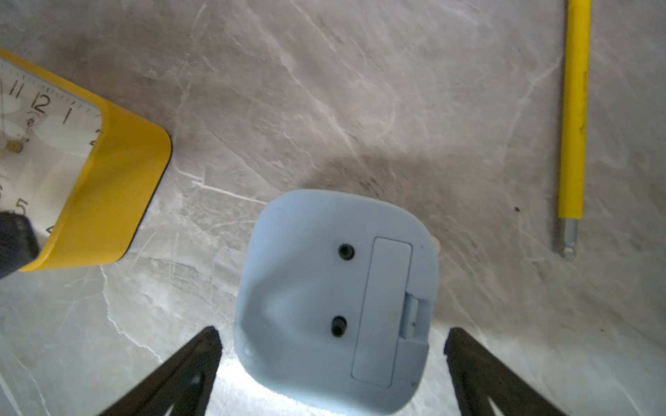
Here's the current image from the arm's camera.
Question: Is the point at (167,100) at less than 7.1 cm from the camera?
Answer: no

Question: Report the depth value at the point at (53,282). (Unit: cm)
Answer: 16.7 cm

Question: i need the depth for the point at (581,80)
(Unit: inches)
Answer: 5.1 in

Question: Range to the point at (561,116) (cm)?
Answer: 13.7 cm

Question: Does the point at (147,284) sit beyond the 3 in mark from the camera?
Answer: yes

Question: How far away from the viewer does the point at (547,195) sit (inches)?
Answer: 5.3 in

